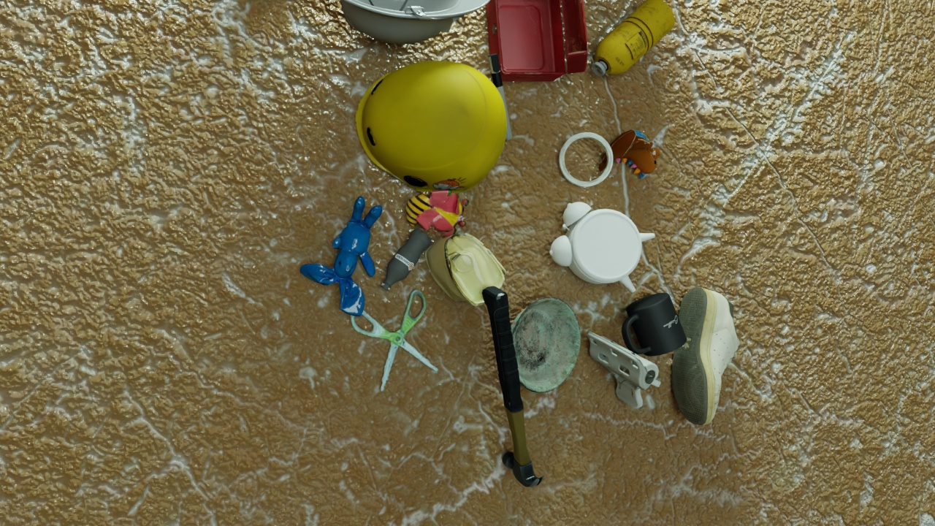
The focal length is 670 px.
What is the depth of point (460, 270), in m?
1.01
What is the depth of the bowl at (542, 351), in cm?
110.9
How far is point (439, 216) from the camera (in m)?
1.05
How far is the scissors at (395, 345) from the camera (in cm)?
107.5
